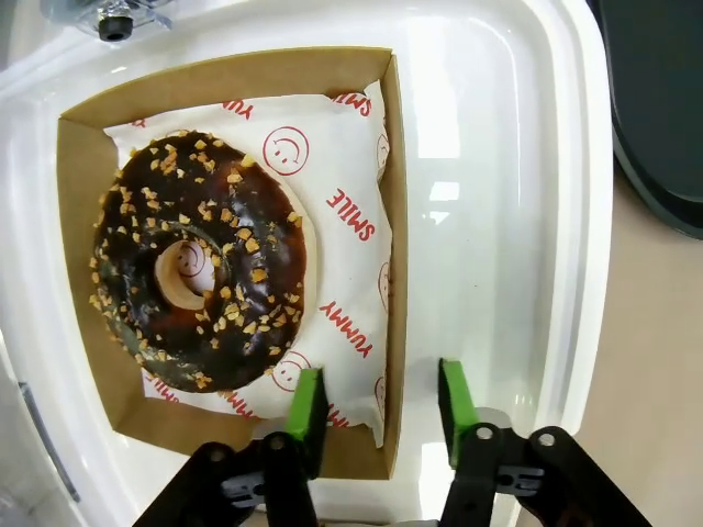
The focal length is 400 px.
From where the picture was taken, the white display tray near (494, 165) is about 129 millimetres away.
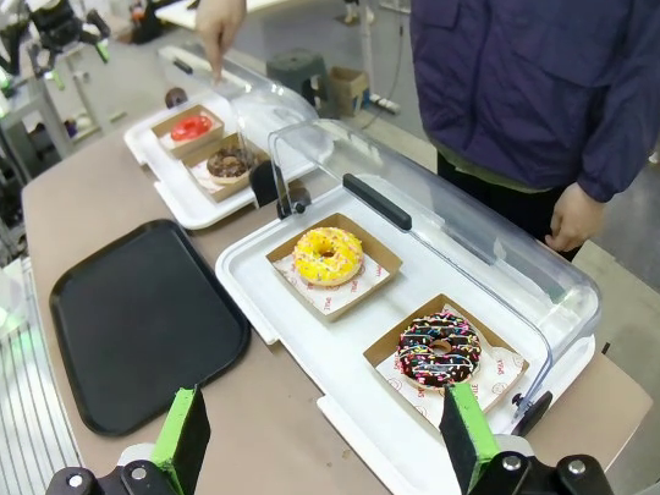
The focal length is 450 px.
From where the picture was taken, the chocolate donut near (226, 165) is about 775 millimetres away.
